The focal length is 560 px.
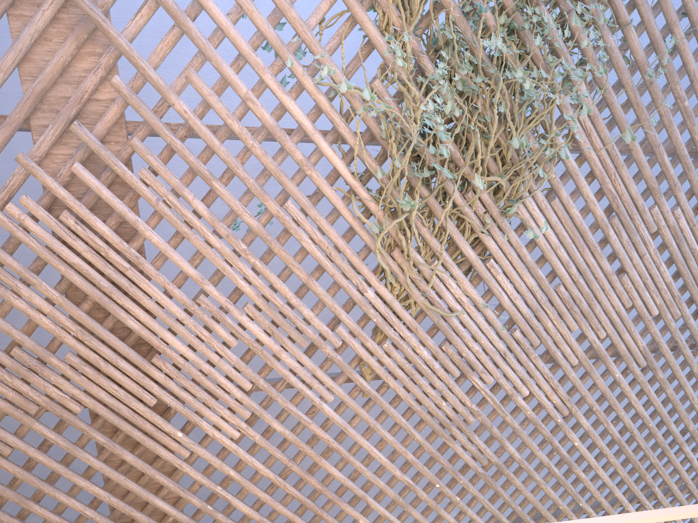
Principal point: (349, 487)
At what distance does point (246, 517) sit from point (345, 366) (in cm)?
69

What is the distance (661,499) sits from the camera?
2826 millimetres

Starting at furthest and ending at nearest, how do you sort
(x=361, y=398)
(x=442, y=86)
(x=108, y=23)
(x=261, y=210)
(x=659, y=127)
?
(x=361, y=398)
(x=659, y=127)
(x=261, y=210)
(x=442, y=86)
(x=108, y=23)

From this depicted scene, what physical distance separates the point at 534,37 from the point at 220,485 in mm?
1768

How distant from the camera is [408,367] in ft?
6.79

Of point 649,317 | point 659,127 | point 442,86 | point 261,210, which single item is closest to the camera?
point 442,86

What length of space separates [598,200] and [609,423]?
0.92 m

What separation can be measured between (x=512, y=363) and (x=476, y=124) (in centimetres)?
83

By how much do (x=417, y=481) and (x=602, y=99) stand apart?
1.53 m

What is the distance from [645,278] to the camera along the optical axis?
228cm

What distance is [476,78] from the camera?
1.76 metres

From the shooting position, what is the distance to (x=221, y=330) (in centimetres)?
180

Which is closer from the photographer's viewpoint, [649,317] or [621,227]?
[621,227]

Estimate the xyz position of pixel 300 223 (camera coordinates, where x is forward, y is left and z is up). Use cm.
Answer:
(176, 15, 83)

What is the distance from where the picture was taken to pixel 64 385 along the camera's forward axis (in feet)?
5.60

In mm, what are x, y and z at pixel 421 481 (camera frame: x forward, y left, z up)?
(3924, -508, 40)

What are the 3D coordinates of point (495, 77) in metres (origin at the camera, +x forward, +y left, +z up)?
(1.78, -0.47, 1.30)

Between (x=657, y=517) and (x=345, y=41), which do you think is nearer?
(x=657, y=517)

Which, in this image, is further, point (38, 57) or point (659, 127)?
point (659, 127)

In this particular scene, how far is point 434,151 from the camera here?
5.61 feet

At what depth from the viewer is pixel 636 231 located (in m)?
2.18

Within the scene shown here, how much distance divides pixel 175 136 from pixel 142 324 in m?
0.54

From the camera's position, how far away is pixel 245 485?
2035mm
